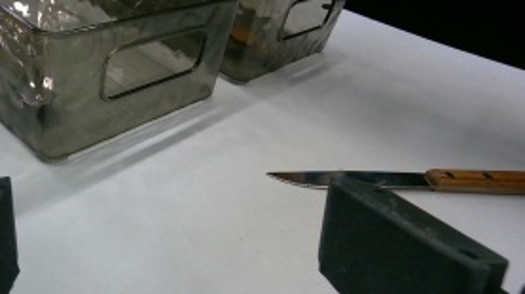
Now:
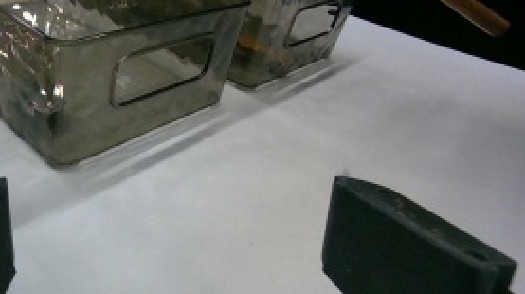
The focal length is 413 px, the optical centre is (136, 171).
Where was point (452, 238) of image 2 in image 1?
[440, 238]
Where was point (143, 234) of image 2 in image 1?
[132, 229]
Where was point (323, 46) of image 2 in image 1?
[316, 40]
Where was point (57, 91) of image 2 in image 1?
[47, 84]
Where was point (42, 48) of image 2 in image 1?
[30, 40]
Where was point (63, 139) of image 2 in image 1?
[53, 132]
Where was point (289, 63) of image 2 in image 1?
[282, 57]
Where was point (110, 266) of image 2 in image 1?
[99, 261]
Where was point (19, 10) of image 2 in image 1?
[10, 0]
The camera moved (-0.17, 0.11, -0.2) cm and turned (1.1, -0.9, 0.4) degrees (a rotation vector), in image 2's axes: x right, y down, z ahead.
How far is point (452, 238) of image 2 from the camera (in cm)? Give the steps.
Same point in image 1: (440, 238)
Lens distortion: small
Without the rotation = (440, 238) rotated by (-1.1, 0.9, -0.4) degrees = (452, 245)
Shift in y = 245 - 238 = 7 px, too small to triangulate
Depth: about 6.9 cm
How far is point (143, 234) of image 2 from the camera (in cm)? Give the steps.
Same point in image 1: (132, 229)
Lens distortion: small
Without the rotation = (132, 229) rotated by (-1.1, 0.9, -0.4) degrees = (139, 237)
Shift in x = 139 - 143 = -4 px, too small to triangulate
Depth: about 20.4 cm
